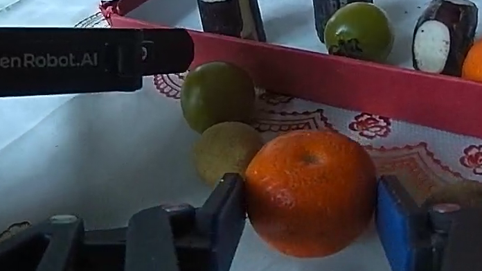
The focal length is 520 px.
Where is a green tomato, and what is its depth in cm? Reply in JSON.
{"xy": [359, 33], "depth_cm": 24.6}
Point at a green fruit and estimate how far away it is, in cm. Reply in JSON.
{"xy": [217, 95], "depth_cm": 22.5}
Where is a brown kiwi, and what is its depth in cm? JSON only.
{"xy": [224, 151], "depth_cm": 19.5}
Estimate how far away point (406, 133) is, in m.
0.220
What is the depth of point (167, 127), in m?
0.243
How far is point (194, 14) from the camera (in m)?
0.344
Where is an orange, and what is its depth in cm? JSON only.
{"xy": [311, 193], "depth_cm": 12.9}
